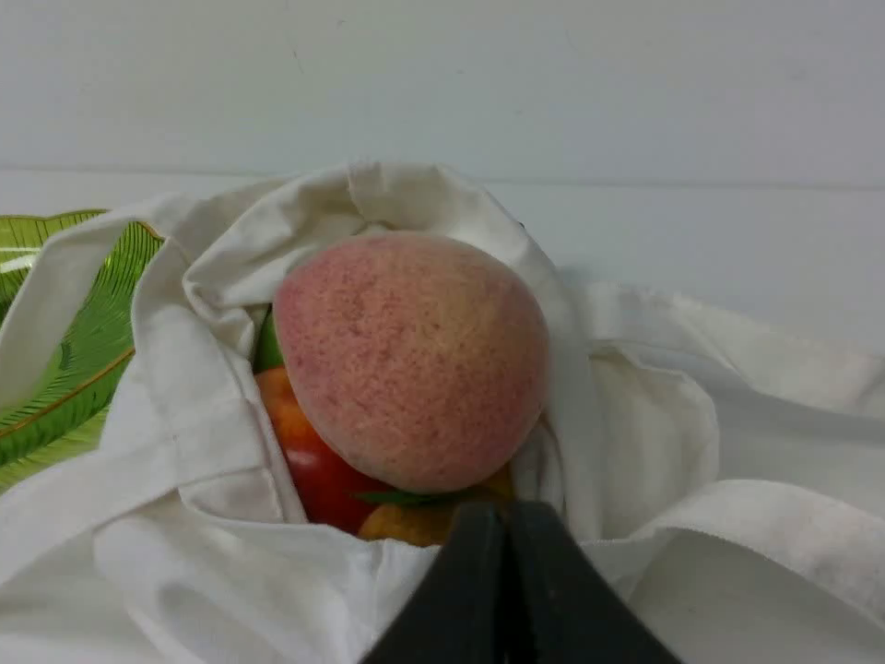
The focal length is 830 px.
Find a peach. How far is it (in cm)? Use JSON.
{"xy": [410, 360], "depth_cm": 22.2}
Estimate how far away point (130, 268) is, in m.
0.355
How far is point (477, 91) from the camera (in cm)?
57.2
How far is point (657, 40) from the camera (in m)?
0.526
